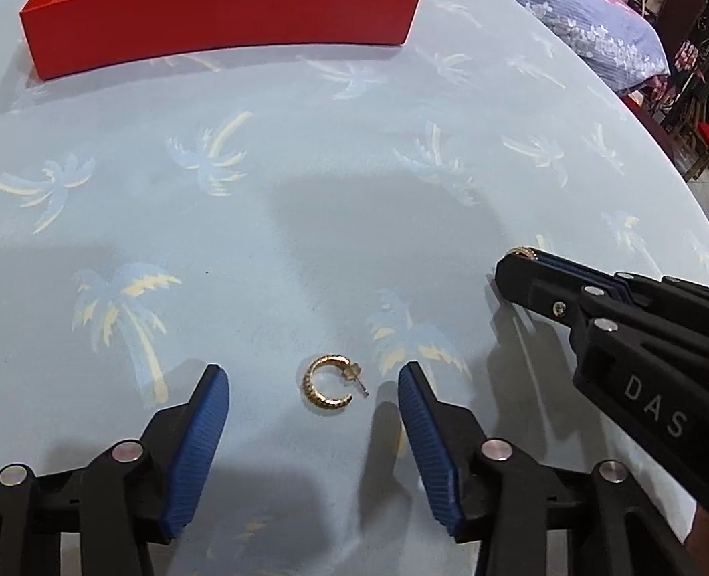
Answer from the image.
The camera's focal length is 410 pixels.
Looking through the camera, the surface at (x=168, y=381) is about 4.7 inches away.
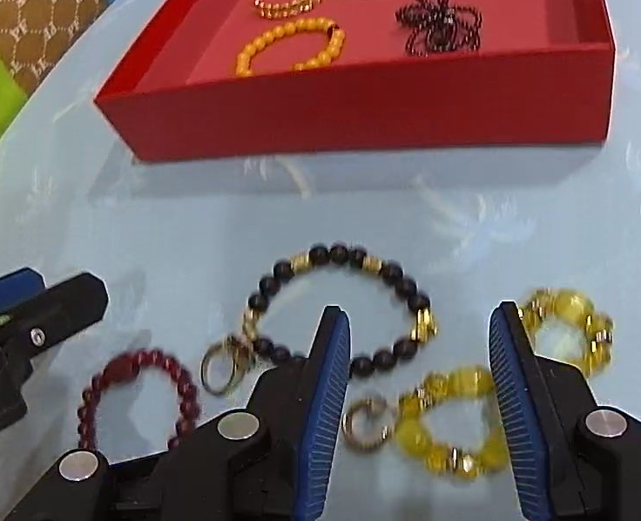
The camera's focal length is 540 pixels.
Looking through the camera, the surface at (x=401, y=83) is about 7.6 inches away.
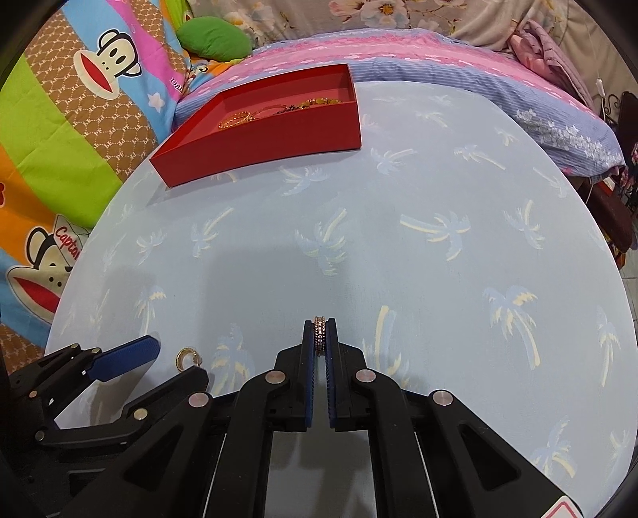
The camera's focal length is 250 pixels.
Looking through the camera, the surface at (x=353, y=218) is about 6.8 inches away.
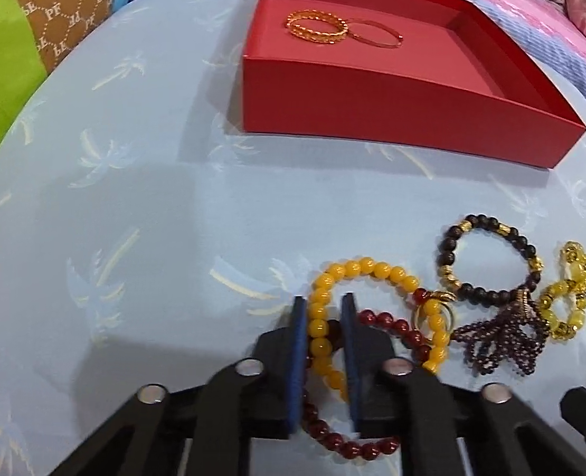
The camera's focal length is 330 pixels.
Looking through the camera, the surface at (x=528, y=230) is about 6.5 inches away.
